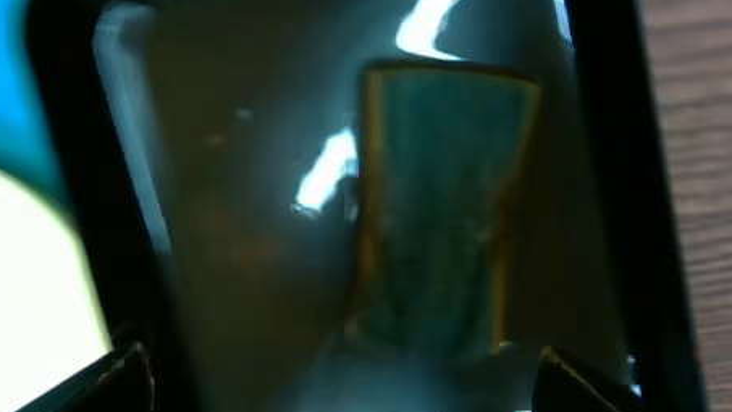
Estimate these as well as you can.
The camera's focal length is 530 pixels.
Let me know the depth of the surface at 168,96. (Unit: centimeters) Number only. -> 20.0
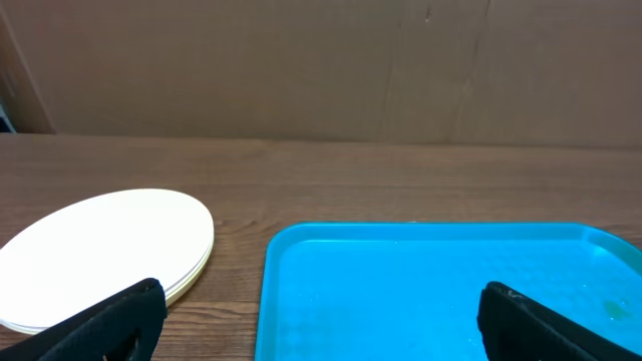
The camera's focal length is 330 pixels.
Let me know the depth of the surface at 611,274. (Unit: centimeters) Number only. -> 34.2
